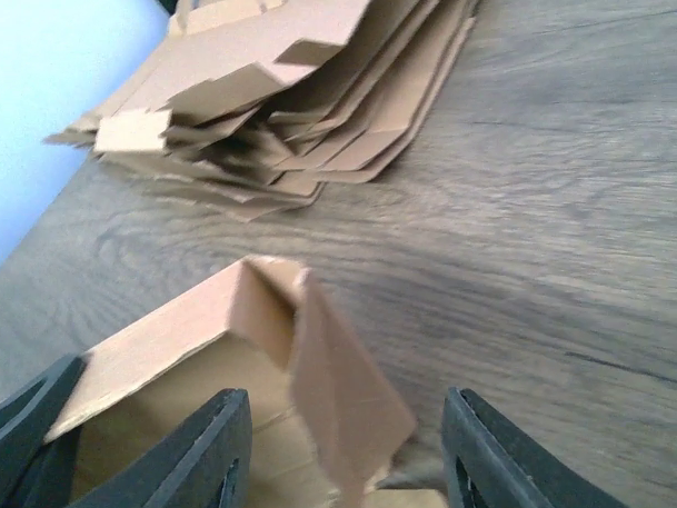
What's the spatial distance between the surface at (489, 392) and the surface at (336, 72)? About 0.279 metres apart.
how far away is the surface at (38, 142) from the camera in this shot Maybe 0.652 metres.
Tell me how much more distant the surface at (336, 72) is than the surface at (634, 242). The surface at (336, 72) sits 0.157 metres further back.
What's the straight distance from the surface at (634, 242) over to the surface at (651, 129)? Somewhere around 0.072 metres.
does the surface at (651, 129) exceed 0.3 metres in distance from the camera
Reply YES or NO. NO.
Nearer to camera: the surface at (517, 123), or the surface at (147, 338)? The surface at (147, 338) is closest.
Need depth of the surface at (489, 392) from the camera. Maybe 0.201 metres.
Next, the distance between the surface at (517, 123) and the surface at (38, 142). The distance is about 0.687 metres.
